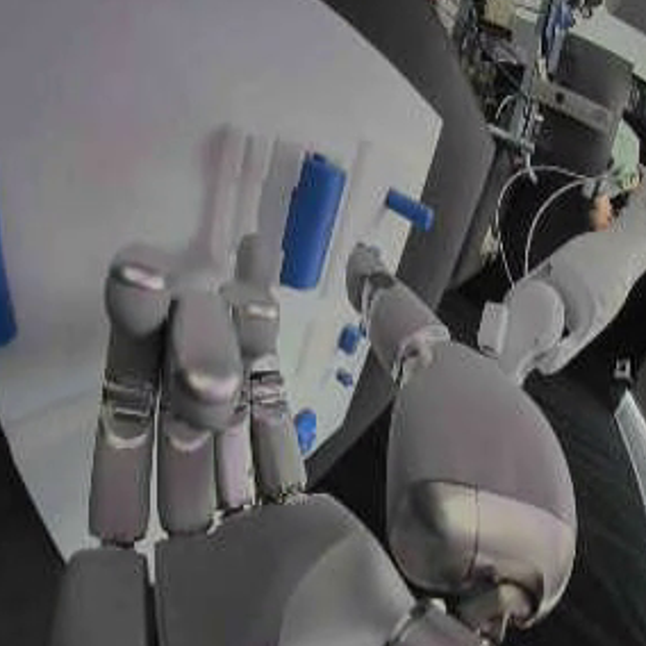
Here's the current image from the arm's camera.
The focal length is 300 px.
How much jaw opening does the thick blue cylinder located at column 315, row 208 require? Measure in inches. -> About 1 inch.
